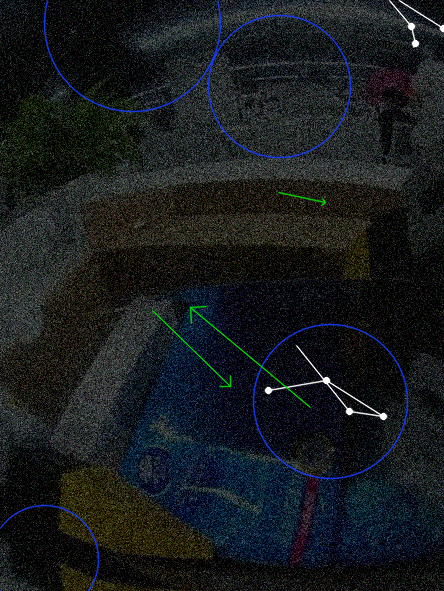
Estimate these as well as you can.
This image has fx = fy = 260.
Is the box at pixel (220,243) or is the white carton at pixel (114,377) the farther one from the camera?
From the camera's viewpoint, the farther of the box at pixel (220,243) and the white carton at pixel (114,377) is the box.
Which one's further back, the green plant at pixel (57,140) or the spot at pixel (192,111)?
Of the green plant at pixel (57,140) and the spot at pixel (192,111), the camera is farther from the spot at pixel (192,111).
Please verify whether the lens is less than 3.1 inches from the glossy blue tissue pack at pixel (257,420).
No
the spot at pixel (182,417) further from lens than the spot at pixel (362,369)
Yes
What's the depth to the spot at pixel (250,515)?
The spot at pixel (250,515) sits 2.7 inches from the camera.
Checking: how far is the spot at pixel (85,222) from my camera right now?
Relative to the camera, the spot at pixel (85,222) sits at a depth of 7.2 inches.
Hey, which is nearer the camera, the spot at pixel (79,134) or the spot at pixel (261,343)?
When the spot at pixel (79,134) and the spot at pixel (261,343) are compared by distance to the camera, the closer is the spot at pixel (261,343).
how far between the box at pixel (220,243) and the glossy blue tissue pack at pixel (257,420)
Going straight from the box at pixel (220,243) to the glossy blue tissue pack at pixel (257,420) covers 3.9 inches.
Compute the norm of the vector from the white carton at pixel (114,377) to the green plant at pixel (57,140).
Between the white carton at pixel (114,377) and the green plant at pixel (57,140), the distance is 18.9 inches.
